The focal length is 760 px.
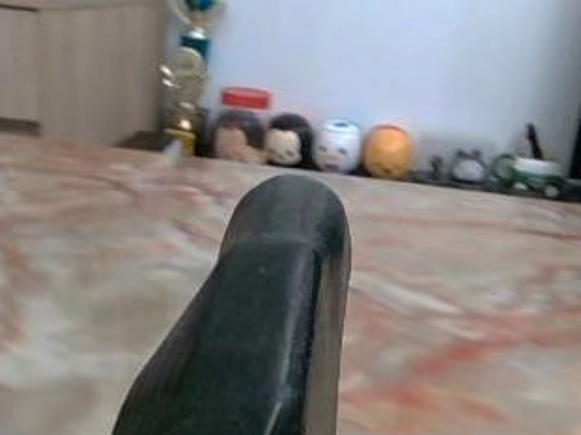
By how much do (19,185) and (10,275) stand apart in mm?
251

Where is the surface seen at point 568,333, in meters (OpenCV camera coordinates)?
(0.213, 0.088, 0.555)

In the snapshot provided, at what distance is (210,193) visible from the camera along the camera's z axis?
0.834 meters

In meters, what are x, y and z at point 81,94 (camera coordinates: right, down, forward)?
(-0.319, -0.191, 1.189)

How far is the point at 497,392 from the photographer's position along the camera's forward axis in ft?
1.529

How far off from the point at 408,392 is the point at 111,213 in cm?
39.1

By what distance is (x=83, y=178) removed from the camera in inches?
33.37

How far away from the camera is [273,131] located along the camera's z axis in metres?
1.552

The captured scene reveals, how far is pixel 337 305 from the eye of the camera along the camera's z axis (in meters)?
0.082

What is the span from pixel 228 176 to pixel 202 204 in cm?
11.2

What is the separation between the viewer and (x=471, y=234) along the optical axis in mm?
780

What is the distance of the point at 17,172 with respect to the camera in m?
0.851

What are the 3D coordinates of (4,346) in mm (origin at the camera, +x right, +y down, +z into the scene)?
(-175, 79, 484)

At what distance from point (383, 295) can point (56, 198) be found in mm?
365

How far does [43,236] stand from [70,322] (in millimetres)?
169

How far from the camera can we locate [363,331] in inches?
21.05

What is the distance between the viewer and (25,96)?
1071mm
